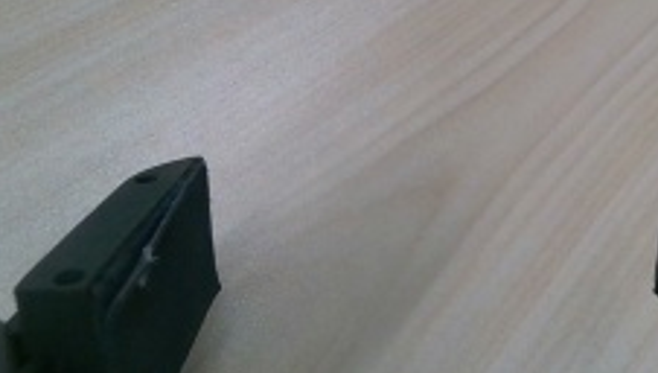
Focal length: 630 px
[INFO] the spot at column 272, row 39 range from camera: 14.5 centimetres.
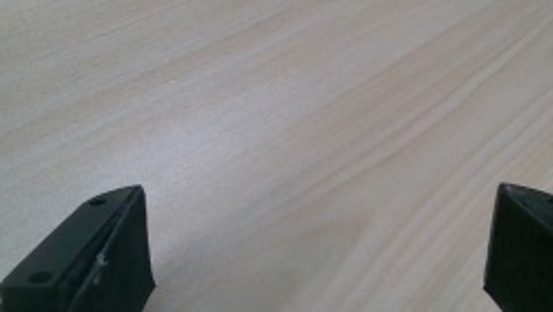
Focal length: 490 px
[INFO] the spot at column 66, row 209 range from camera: 12.5 centimetres.
